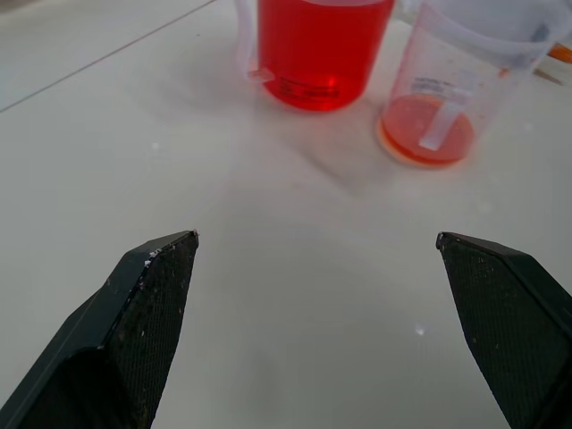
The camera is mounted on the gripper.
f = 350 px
The spot at (138, 322) sits 0.064 meters from the camera.
Measured from the camera, the spot at (371, 120) is 0.245 meters away.
From where the picture was taken, the spot at (511, 283) is about 0.069 meters away.
The distance from the camera to the spot at (468, 245) comes out to 0.086 meters.
The camera is separated from the spot at (517, 365) by 0.067 meters.
A string stretched from the spot at (348, 102) to the spot at (138, 322) would measure 0.215 meters.
The spot at (511, 283) lies at a distance from the spot at (451, 167) of about 0.176 meters.
The spot at (451, 167) sits 0.227 meters from the camera.
